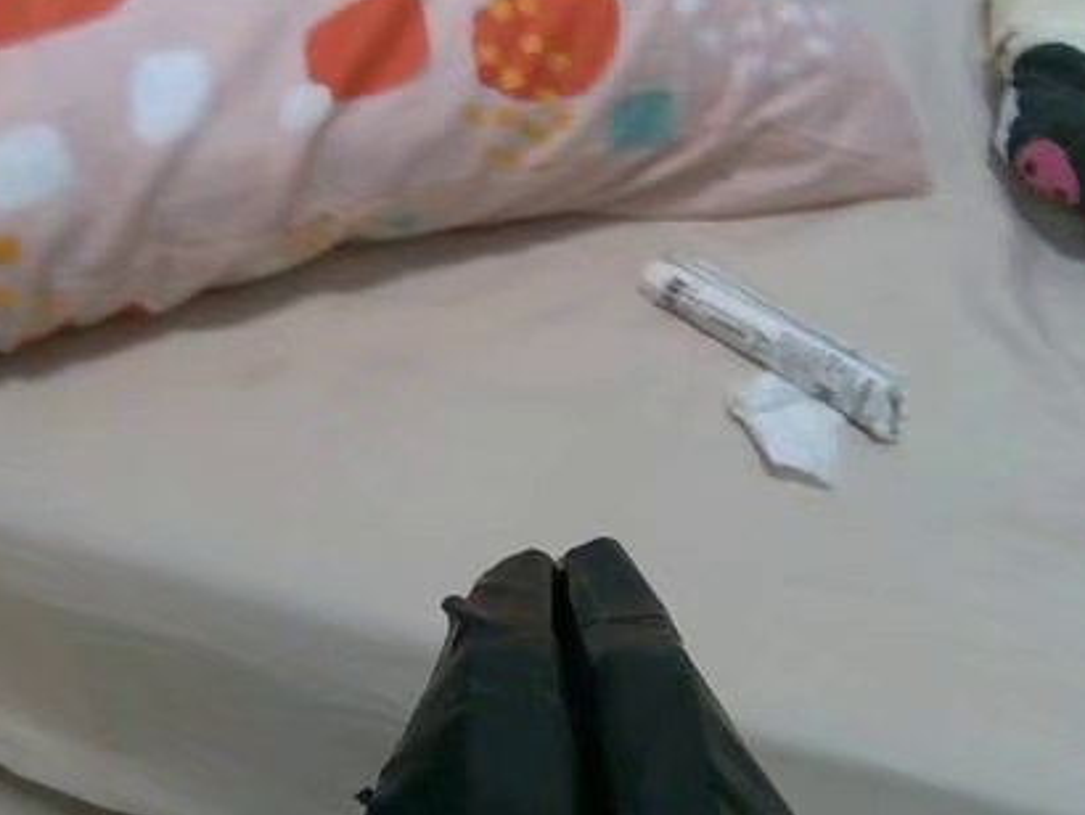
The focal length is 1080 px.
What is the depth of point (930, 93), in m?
0.63
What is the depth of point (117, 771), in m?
0.64
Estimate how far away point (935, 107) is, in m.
0.62
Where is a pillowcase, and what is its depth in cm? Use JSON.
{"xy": [17, 91], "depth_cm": 48.2}
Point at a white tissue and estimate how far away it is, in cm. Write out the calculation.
Position in the image: (795, 429)
Endpoints: (734, 398), (837, 462)
Apparent span = sqrt((837 - 734)**2 + (462 - 398)**2) = 121 px
True span ~ 5.4 cm
Distance from the camera = focal length * true span / apparent span = 1080 * 5.4 / 121 = 48.2 cm
